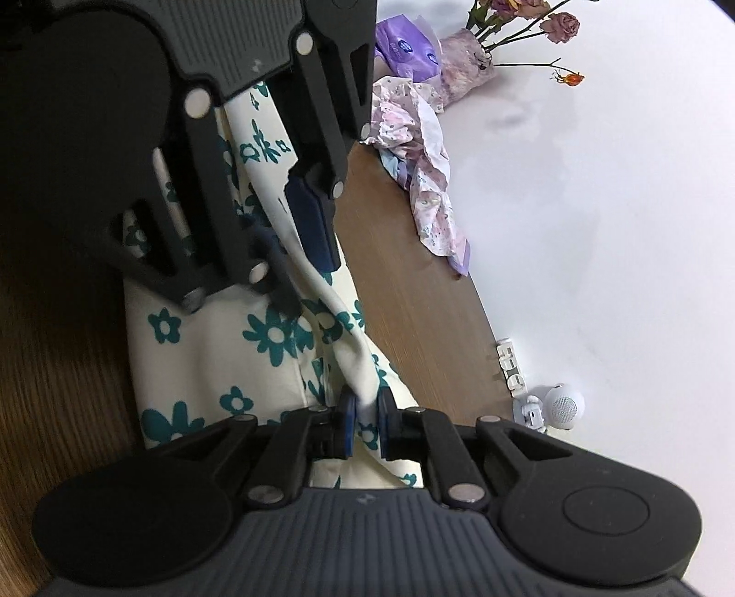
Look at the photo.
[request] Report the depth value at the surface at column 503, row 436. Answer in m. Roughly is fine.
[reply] Somewhere near 0.08 meters.
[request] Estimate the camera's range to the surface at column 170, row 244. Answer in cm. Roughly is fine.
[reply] The camera is 6 centimeters from the surface at column 170, row 244.
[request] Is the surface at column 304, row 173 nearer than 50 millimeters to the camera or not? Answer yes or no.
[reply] No.
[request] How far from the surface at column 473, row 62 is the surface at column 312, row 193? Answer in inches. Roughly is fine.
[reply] My estimate is 24 inches.
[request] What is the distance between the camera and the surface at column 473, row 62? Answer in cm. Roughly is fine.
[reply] It's 50 centimeters away.
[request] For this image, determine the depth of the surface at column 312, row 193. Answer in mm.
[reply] Looks like 111 millimeters.
